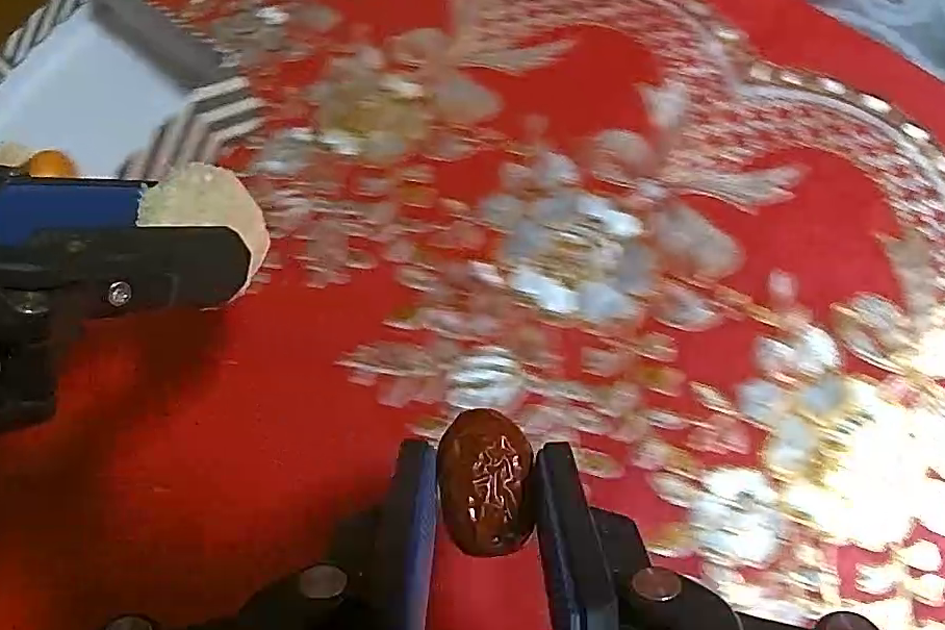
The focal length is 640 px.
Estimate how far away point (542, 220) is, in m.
0.213
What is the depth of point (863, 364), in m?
0.169
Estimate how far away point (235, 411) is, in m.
0.201
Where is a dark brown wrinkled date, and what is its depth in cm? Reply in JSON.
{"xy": [485, 498], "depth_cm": 11.2}
